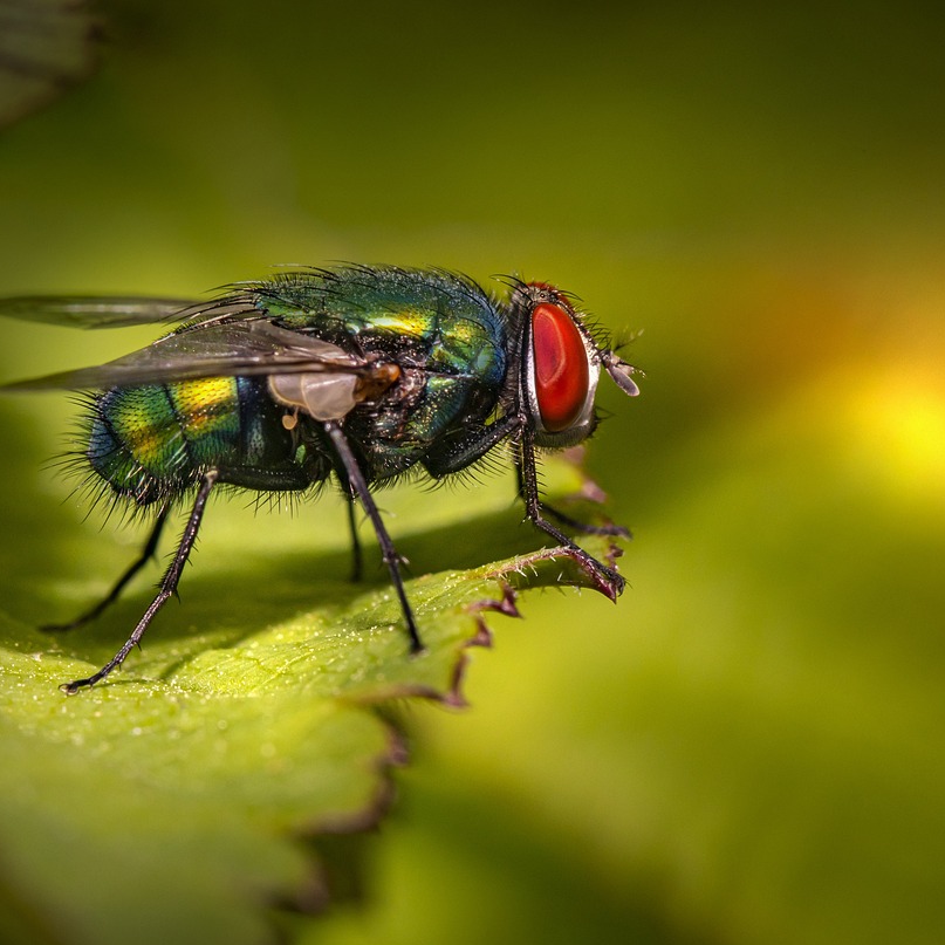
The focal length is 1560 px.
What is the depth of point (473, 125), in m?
0.031
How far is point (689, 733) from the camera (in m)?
0.025
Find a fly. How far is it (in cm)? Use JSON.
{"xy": [326, 398], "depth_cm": 2.7}
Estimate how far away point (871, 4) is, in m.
0.029
